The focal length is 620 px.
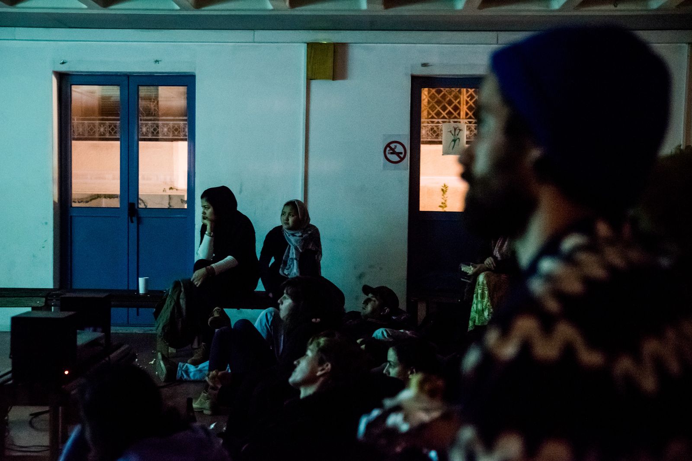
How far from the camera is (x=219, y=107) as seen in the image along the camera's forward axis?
20.2 feet

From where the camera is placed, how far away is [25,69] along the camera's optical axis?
6195mm

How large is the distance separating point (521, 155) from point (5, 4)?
6.03 m

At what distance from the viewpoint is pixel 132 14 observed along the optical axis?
5.70 meters

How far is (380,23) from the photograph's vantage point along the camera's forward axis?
5.85 m

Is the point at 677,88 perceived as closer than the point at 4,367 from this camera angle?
No

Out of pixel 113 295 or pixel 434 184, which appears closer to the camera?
pixel 113 295

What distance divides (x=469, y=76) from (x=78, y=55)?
3918 millimetres

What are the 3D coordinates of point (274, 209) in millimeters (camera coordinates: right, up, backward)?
(-713, 208, -6211)

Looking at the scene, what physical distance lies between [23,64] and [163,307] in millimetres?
3195

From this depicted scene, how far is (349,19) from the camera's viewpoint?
5715 millimetres

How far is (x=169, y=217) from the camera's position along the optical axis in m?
6.35

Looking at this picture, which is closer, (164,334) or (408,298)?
(164,334)

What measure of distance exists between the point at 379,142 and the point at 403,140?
23 cm

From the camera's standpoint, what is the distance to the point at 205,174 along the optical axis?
6.21 meters

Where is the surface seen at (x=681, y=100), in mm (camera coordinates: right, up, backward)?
(3279, 1268, -6055)

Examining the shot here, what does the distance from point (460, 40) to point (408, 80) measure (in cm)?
63

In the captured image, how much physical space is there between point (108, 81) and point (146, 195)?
121 cm

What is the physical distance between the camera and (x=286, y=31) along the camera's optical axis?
6105 millimetres

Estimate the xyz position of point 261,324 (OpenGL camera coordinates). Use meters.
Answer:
(-0.57, -0.64, -4.20)

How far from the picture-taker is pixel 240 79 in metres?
6.17
